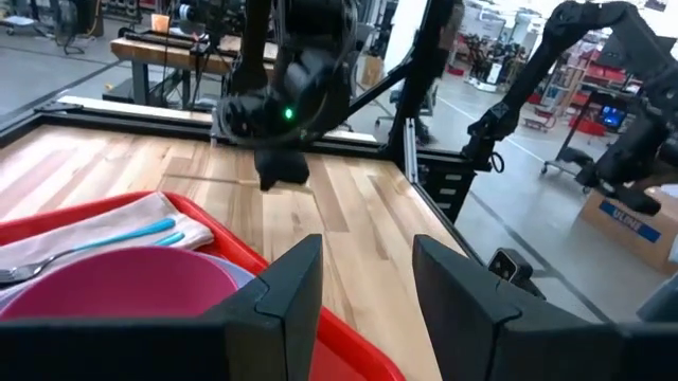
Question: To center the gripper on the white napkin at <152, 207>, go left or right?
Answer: Left for the white napkin at <152, 207>.

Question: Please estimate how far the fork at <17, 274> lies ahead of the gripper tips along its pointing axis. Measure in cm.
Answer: 19.4 centimetres in the pointing direction.

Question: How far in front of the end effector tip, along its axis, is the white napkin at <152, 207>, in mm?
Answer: Estimated 336 millimetres.

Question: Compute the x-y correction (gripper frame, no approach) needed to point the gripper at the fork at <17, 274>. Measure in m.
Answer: The alignment correction needed for the fork at <17, 274> in the gripper's own frame is 0.333 metres left and 0.136 metres down.

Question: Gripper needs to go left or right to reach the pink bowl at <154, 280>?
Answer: My answer: left.

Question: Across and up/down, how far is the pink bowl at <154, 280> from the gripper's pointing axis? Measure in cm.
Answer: Move the gripper 17.8 centimetres left and 12.2 centimetres down.

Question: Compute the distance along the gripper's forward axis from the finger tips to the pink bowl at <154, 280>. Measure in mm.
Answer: The pink bowl at <154, 280>: 163 millimetres.

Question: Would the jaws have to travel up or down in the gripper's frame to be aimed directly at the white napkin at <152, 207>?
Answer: You'd move down.

